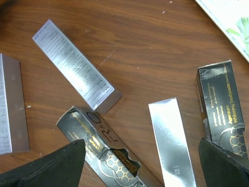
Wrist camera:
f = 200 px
In camera coordinates, the black carton at (111,167) has a depth of 10 in.
The actual length of the printed silver carton at (73,65) is close to 7 in.
The Euclidean distance from the black carton at (111,167) to the printed silver carton at (73,65) measures 6 in.
